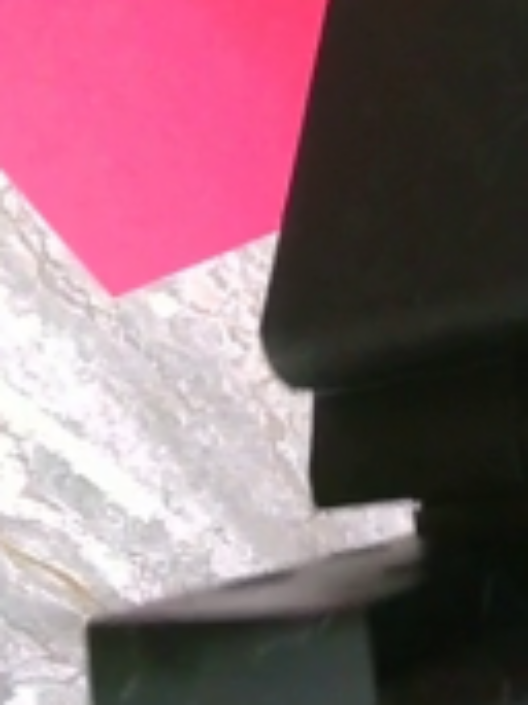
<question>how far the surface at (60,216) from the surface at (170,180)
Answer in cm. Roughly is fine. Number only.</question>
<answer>2</answer>
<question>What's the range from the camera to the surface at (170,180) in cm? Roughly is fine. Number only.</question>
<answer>15</answer>
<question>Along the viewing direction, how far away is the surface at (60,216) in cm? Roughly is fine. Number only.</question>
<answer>16</answer>
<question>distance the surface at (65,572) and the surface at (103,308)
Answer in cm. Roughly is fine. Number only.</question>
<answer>8</answer>
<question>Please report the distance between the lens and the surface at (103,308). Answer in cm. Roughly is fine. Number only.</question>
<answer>17</answer>
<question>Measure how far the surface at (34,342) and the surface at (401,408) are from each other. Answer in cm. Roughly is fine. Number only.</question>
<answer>10</answer>
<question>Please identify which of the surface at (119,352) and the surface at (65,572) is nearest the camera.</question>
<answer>surface at (119,352)</answer>
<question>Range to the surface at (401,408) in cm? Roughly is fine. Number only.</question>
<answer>9</answer>
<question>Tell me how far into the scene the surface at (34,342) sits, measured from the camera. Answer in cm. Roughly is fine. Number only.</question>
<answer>18</answer>
